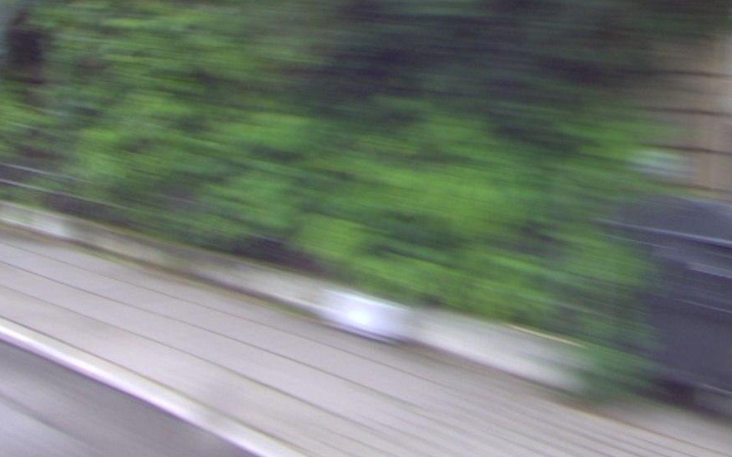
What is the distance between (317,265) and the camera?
7.46 metres

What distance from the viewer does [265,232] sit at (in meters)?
7.57

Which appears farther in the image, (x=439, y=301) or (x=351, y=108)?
(x=351, y=108)

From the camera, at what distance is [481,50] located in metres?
6.00

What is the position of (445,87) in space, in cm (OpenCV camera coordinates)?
(62, -106, 630)

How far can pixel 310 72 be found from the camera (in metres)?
7.01

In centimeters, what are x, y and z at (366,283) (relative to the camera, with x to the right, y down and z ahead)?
(0, 45, 711)

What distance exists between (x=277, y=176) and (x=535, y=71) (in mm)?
2414

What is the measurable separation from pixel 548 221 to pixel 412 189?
103 centimetres

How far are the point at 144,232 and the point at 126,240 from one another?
1.53m

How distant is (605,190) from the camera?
5.86m

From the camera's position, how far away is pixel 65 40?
349 inches

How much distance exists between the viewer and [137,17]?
881 centimetres

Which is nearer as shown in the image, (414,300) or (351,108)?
(414,300)

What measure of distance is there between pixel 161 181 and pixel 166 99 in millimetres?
859

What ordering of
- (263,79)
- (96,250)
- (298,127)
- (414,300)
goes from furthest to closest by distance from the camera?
(96,250), (263,79), (298,127), (414,300)

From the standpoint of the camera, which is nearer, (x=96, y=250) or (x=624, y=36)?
(x=624, y=36)

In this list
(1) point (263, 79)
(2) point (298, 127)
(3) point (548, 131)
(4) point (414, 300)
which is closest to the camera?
(3) point (548, 131)

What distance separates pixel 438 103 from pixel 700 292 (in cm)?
234

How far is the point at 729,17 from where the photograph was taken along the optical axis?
643 centimetres

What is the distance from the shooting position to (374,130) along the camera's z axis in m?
6.70

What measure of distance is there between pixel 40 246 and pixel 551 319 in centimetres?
565

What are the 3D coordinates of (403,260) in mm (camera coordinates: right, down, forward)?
(311, 247, 6778)
